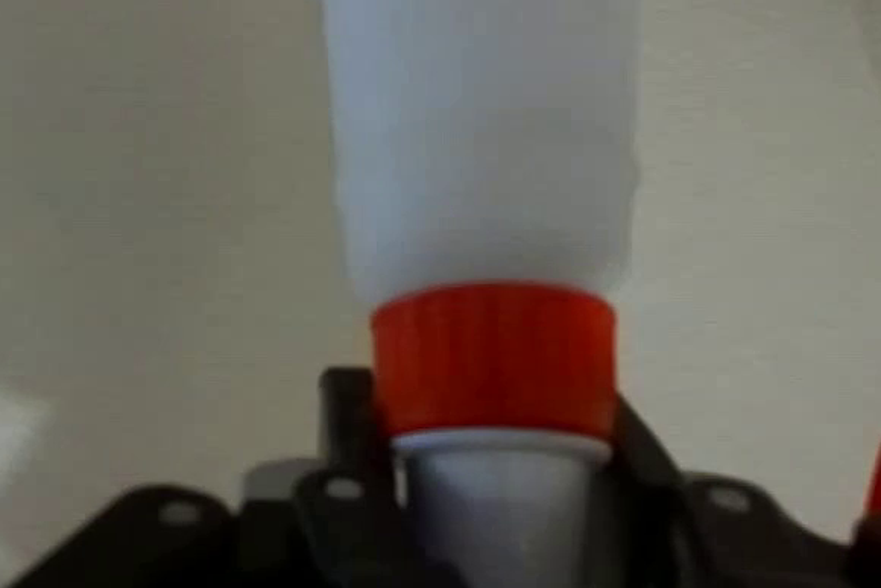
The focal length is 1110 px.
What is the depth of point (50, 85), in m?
0.393
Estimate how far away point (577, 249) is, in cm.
14.9
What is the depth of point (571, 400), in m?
0.144
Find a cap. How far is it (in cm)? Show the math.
Location: (492, 350)
Endpoints: (375, 358), (613, 361)
Size in the image = √((613 − 375)² + (361 − 358)²) = 238 px
Physical size ≈ 3.2 cm
Depth = focal length × physical size ÷ size in the image = 1110 × 3.2 ÷ 238 = 14.9 cm
